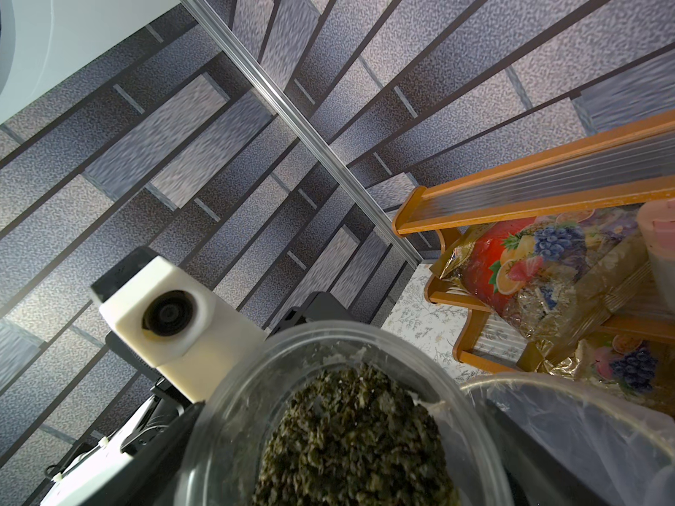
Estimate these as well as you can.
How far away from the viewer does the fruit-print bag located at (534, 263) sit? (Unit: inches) roughly 14.3 inches
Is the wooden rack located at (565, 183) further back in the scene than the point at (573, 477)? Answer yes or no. yes
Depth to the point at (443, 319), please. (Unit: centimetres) roughly 70.4 centimetres
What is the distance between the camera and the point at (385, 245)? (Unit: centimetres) roughly 96.7 centimetres
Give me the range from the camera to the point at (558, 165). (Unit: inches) roughly 13.1 inches
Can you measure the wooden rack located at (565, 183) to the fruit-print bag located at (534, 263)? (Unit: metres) roughly 0.101 metres
